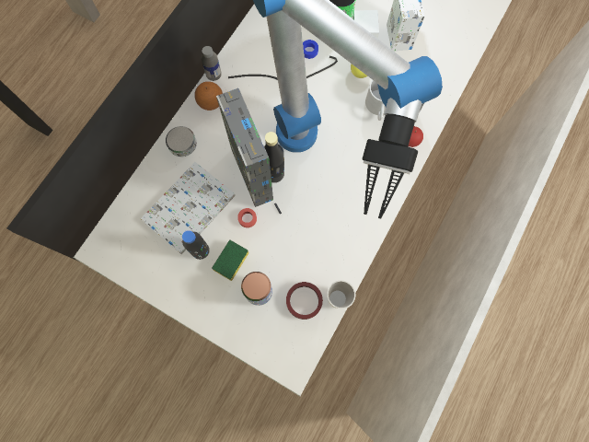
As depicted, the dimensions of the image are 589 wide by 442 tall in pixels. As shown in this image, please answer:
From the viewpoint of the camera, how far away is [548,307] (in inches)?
82.16

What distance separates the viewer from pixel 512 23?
8.194 feet

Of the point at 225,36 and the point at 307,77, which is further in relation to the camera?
the point at 225,36

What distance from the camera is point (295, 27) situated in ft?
3.272

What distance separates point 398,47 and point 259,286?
86.1 cm

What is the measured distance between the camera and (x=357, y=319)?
2.063m

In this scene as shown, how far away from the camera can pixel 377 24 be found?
4.663ft

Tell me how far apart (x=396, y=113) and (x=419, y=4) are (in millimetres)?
544

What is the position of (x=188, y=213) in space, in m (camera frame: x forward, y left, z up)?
(1.294, 0.297, 0.022)

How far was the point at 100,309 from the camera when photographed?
6.769ft

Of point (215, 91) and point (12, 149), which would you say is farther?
point (12, 149)

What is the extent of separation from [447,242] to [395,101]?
3.158 ft

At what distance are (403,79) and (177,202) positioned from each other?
2.272 feet

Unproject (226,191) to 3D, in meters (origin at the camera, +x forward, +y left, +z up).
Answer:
(1.313, 0.191, 0.084)

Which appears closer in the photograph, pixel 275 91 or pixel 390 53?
pixel 390 53

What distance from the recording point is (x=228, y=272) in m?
1.233

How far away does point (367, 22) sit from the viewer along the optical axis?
1.423m
